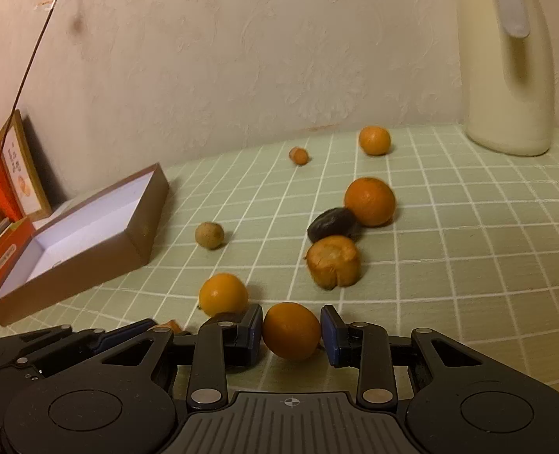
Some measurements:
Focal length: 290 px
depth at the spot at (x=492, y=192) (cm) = 22
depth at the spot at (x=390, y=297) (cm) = 17
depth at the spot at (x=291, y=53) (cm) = 39
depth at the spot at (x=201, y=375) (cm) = 6
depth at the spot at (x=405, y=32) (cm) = 32
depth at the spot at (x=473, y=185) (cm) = 24
